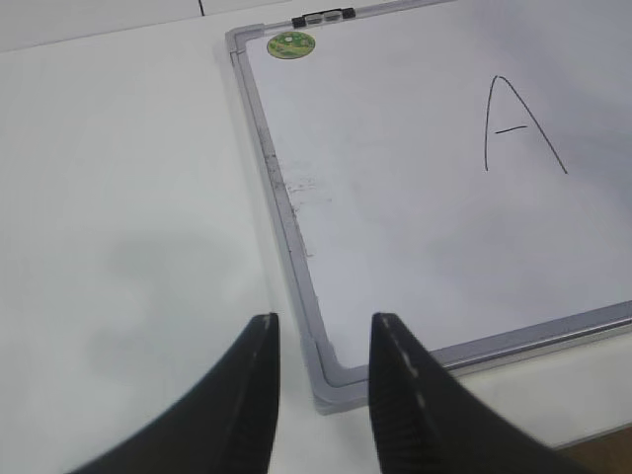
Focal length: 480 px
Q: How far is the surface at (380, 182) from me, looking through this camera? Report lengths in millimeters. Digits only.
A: 416
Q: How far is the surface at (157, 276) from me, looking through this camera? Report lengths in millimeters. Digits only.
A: 369
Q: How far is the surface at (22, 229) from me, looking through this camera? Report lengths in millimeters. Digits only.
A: 410
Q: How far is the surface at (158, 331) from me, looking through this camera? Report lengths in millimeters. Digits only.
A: 339
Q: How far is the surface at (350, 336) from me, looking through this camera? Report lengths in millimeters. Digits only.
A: 325
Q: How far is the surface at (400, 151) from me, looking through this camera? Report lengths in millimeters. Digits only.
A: 439
